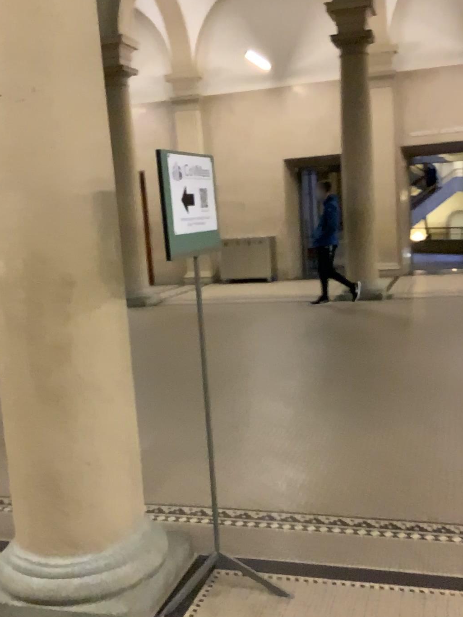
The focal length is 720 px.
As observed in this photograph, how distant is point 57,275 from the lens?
8.90ft

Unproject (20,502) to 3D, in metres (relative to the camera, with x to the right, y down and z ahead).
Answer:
(-0.83, 0.76, 2.84)

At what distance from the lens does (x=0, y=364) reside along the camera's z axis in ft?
9.41

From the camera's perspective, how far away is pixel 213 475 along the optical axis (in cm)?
444

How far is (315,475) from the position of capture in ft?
14.0

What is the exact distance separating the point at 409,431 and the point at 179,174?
2865 mm

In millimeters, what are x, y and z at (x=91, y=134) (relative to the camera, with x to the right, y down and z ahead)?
(-527, -658, 2740)

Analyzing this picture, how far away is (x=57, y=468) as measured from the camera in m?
2.81

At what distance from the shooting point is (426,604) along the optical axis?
9.27ft

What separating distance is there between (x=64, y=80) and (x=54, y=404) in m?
1.21

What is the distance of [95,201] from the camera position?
2.76 metres

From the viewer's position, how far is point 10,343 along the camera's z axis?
2.81 meters

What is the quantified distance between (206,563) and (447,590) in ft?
3.43

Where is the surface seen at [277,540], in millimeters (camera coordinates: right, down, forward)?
(223, 1110, 3468)

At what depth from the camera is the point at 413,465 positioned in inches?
169

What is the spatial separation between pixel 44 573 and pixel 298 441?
2353mm
